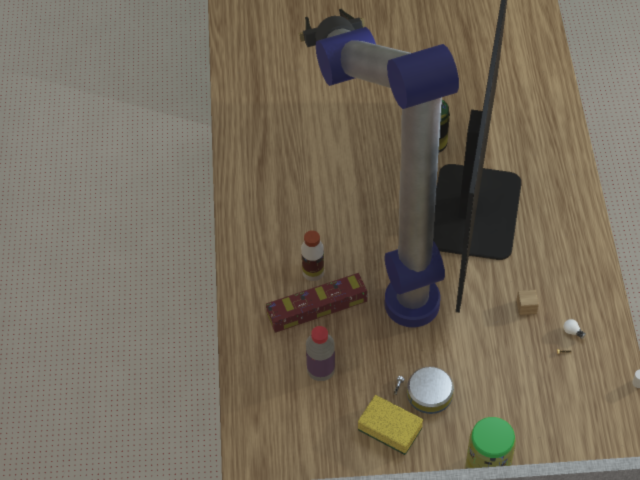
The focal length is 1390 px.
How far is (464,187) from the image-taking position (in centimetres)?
271.6

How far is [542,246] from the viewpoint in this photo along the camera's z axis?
9.078 ft

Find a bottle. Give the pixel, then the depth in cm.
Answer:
(312,256), 266.1 cm

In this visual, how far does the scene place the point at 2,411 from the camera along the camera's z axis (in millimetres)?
3633

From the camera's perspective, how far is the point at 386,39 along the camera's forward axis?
3101mm

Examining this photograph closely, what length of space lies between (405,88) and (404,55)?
6.1 cm

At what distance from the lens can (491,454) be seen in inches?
92.94

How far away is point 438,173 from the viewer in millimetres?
2878

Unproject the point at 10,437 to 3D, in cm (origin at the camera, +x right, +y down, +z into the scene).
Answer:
(-79.8, 50.9, 358.8)

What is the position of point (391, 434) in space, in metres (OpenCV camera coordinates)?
(0.128, 0.348, 2.493)

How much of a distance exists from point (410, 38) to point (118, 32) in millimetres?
1574

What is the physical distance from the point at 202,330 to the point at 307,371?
1.196 meters

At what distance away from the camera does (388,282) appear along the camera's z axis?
2724 mm

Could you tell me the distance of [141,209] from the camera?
157.75 inches

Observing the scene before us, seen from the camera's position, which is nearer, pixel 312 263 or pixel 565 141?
pixel 312 263

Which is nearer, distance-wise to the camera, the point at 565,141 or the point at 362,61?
the point at 362,61

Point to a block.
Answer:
(527,302)

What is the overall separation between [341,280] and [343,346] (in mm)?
130

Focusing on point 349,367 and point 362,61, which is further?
point 349,367
